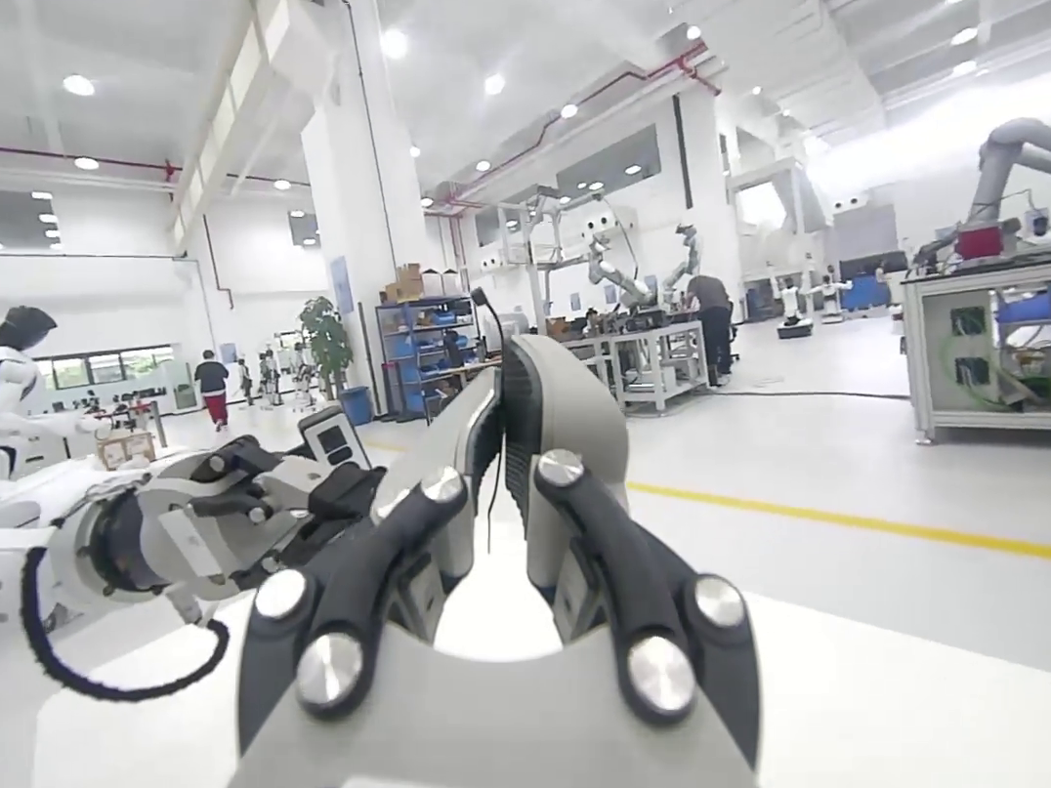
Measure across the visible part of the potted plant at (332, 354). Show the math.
Actual span ≈ 106.6 cm
Endpoints: (313, 300), (343, 385)
Span in the image = √((343 - 313)² + (385 - 300)²) = 90 px
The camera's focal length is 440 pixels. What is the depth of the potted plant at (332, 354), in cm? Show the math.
Distance = focal length · actual span / span in the image = 440 · 106.6 / 90 = 521.2 cm
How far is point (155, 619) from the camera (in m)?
2.00
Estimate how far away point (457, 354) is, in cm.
500.3
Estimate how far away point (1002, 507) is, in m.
1.78
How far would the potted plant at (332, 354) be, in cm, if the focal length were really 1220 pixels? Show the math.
Distance = focal length · actual span / span in the image = 1220 · 106.6 / 90 = 1445.0 cm
